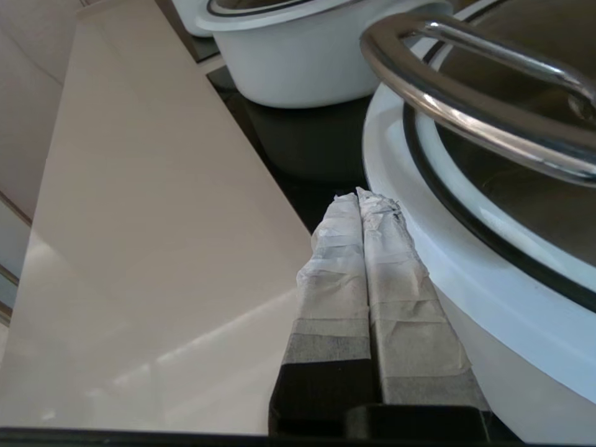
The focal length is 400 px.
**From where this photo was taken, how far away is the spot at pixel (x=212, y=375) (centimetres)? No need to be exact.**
27 centimetres

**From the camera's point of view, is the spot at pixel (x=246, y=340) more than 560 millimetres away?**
no

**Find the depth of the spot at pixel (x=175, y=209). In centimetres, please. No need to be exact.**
42 centimetres

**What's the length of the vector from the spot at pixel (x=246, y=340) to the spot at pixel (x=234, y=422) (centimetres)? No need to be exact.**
5 centimetres

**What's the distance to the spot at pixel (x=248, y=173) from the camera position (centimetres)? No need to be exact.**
43 centimetres

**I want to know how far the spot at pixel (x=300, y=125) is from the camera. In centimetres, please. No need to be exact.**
47 centimetres

